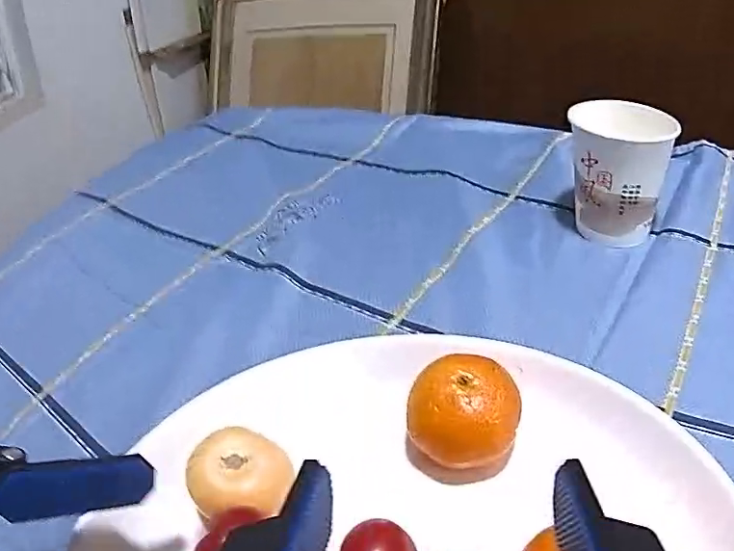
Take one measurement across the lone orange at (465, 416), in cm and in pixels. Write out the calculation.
Actual size ≈ 4.5 cm
Edges: (406, 416), (521, 416)
Apparent size = 521 − 406 = 115 px
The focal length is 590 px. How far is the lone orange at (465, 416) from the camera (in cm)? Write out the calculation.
Depth = focal length × actual size ÷ apparent size = 590 × 4.5 ÷ 115 = 23.1 cm
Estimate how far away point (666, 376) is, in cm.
29.5
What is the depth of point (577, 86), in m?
1.127
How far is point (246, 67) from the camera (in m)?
1.351
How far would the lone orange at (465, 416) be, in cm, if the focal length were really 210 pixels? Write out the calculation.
Depth = focal length × actual size ÷ apparent size = 210 × 4.5 ÷ 115 = 8.2 cm
